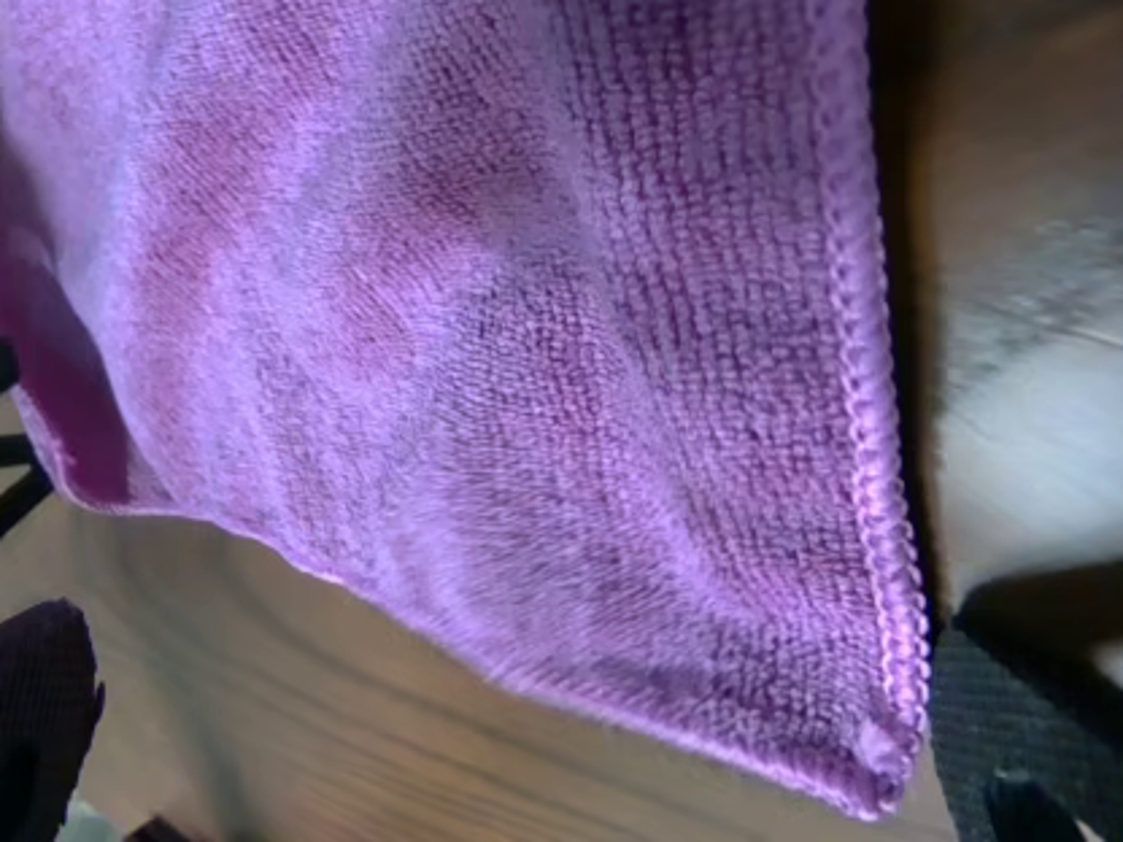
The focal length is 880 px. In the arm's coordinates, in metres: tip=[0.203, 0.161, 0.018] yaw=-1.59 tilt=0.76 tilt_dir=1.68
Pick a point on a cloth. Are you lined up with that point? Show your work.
Cloth: at (411, 128)
Spot straight below the gripper: (667, 535)
Offset right in the picture ≈ -0.047 m
Offset up in the picture ≈ 0.045 m
Picture right, in the arm's axes = (cos(yaw), sin(yaw)) = (cos(-1.59), sin(-1.59)) = (-0.019, -1.000)
Picture up, in the arm's axes = (-sin(yaw), cos(yaw)) = (1.000, -0.019)
Move = offset right × picture right + offset up × picture up = -0.047 × (-0.019, -1.000) + 0.045 × (1.000, -0.019) = (0.046, 0.046) m
New position = tip + move = (0.203, 0.161) + (0.046, 0.046) = (0.249, 0.207) m
Length of the move = √(0.046² + 0.046²) = 0.065 m
Lined up (within 0.02 m)? 0.065 ≥ 0.02, so no
